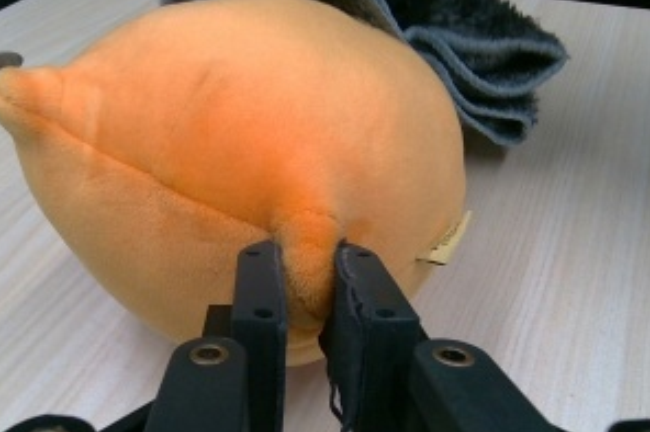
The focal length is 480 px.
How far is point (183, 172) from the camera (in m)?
0.122
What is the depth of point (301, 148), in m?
0.114
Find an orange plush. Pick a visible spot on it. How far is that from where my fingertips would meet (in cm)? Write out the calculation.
Where the fingertips would meet: at (304, 290), depth ≈ 11.4 cm
Orange plush: at (304, 268), depth ≈ 9.6 cm
Forward = object depth − fingertip depth = 9.6 − 11.4 = -1.8 cm
Right of the fingertips ≈ -0.2 cm
Down from the fingertips ≈ -0.6 cm
Total distance = √(forward² + right² + down²) = √((-1.8)² + (-0.2)² + (-0.6)²) = 1.9 cm
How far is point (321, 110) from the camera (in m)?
0.119
